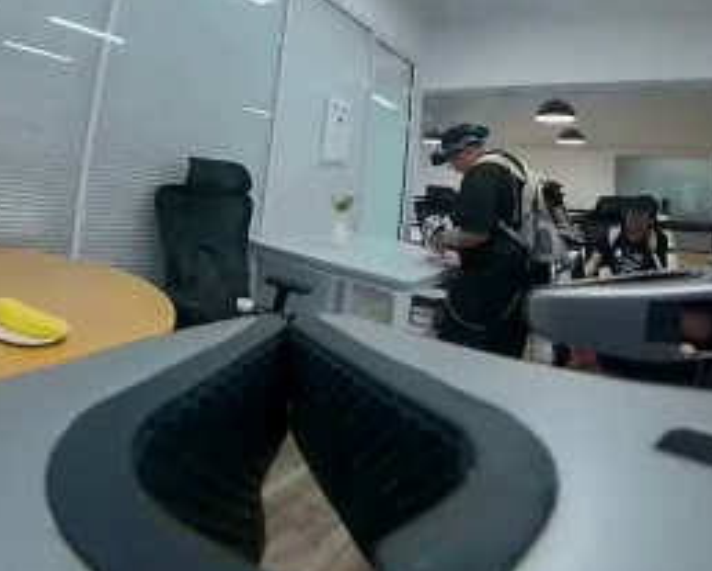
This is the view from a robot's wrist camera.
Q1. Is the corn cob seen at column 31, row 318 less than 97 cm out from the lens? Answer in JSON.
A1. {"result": true}

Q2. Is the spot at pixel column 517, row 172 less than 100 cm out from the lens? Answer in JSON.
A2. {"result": false}

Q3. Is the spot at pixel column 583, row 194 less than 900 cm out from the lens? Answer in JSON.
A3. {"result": true}

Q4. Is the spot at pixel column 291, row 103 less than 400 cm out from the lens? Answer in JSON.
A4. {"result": true}

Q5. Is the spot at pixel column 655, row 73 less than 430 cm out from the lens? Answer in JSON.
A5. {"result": true}

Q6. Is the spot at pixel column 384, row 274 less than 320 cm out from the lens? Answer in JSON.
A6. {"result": true}

